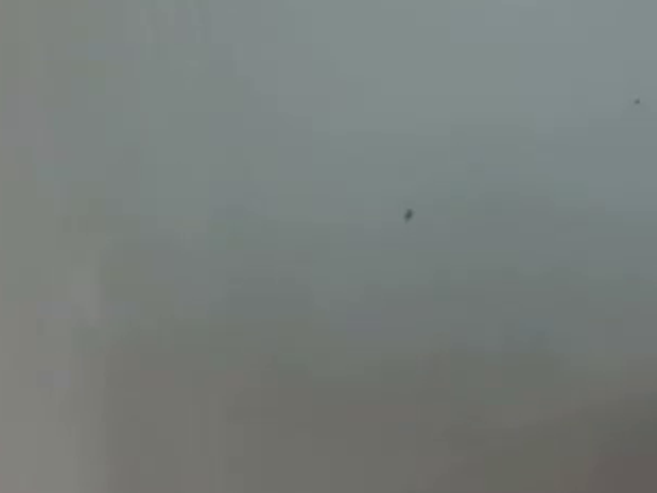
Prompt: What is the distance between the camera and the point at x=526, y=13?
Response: 143 millimeters

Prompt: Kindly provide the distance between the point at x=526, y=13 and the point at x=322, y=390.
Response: 46 millimeters

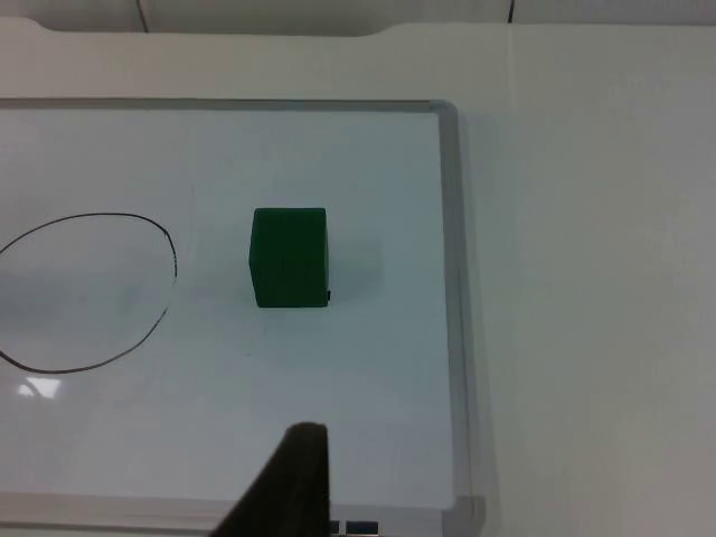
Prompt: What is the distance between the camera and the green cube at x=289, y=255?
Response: 430 millimeters

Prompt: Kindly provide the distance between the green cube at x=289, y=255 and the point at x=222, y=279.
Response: 80 millimeters

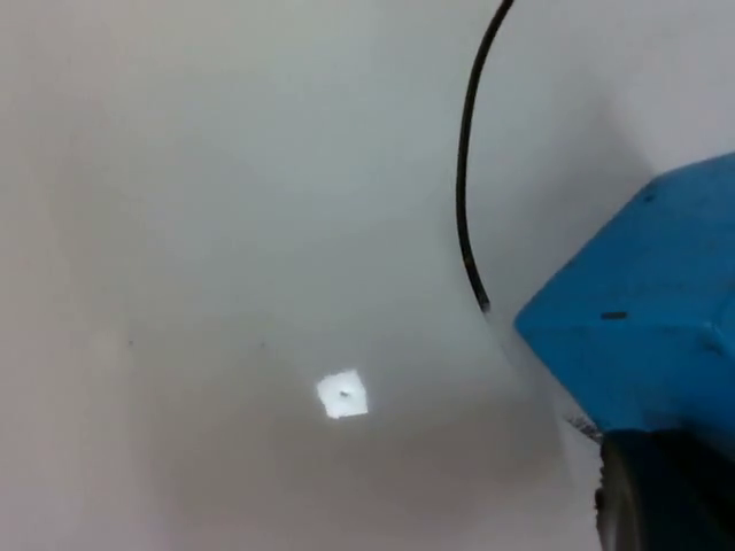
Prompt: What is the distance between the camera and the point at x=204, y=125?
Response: 128 millimeters

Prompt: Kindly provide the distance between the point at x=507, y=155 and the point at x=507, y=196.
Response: 9 millimeters

